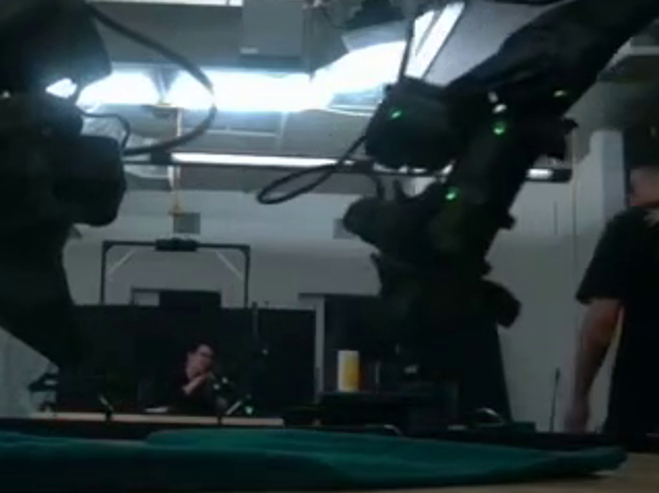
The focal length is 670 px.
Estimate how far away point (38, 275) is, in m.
0.348
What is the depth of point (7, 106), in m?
0.290
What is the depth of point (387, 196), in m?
0.554
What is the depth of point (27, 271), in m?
0.347
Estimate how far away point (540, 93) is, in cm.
49.9
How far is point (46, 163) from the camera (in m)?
0.364
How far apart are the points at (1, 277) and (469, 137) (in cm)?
38.1
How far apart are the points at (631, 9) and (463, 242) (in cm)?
19.7
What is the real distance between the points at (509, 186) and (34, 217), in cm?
36.2
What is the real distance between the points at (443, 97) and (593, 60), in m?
0.110
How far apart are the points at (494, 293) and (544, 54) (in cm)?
18.4
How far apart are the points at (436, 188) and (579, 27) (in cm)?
14.6
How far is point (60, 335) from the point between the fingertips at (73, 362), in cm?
1.6
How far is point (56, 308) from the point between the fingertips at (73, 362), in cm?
2.9
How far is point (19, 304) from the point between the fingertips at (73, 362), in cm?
4.0
